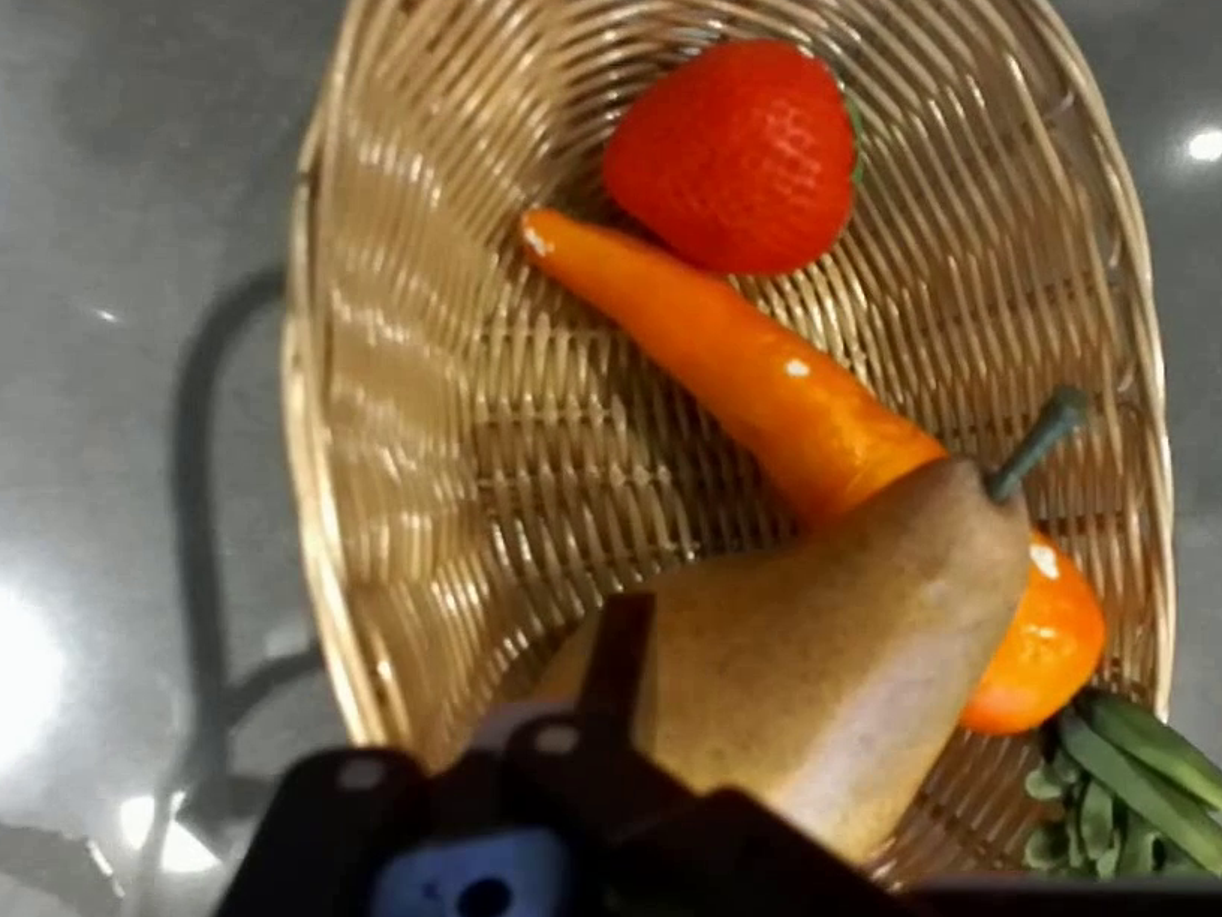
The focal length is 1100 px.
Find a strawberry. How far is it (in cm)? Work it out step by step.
Position in the image: (739, 156)
Endpoints: (604, 156), (855, 156)
Apparent size = 855 − 604 = 251 px
Real size ≈ 4.7 cm
Depth = focal length × real size ÷ apparent size = 1100 × 4.7 ÷ 251 = 20.6 cm
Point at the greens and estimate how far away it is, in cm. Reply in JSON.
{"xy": [1143, 799], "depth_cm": 20.4}
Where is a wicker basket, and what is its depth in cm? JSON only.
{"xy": [394, 360], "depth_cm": 19.2}
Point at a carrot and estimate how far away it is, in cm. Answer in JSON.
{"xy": [724, 336], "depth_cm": 21.0}
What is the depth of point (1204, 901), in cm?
9.5
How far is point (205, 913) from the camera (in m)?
0.209
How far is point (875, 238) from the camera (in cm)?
24.3
